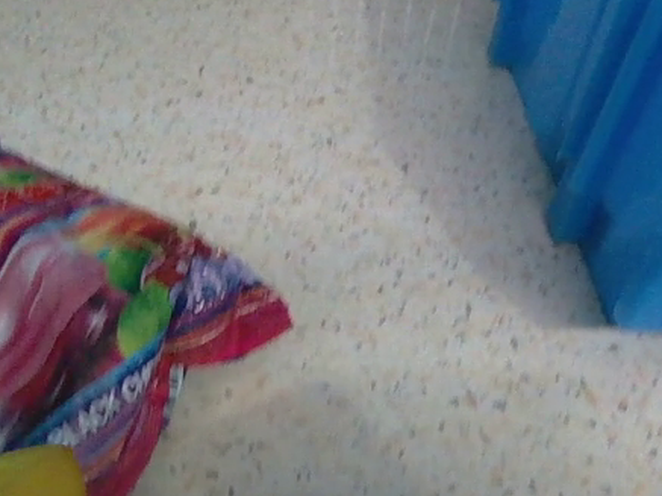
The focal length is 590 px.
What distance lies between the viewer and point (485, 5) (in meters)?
0.385

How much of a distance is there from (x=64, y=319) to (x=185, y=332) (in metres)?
0.030

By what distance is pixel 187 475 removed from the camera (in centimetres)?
16.4

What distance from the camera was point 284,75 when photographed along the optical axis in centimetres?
30.9

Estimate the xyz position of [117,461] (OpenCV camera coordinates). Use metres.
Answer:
(-0.050, 0.050, 0.140)

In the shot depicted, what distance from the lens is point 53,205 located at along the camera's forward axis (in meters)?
0.177

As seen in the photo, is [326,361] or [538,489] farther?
[326,361]

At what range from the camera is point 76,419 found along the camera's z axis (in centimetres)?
13.3

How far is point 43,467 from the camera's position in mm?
86

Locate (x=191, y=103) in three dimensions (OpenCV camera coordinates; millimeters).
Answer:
(-66, -68, 286)

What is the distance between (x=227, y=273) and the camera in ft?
0.564

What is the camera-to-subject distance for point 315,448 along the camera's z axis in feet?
0.562

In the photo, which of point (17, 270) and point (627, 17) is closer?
point (17, 270)

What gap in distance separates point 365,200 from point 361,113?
64 millimetres

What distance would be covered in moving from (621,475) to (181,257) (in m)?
0.145

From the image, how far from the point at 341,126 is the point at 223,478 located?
0.172m

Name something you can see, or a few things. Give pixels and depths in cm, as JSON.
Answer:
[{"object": "purple snack packet", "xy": [17, 313], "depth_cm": 15.3}]

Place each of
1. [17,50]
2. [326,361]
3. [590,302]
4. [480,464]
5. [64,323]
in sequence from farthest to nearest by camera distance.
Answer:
[17,50]
[590,302]
[326,361]
[480,464]
[64,323]
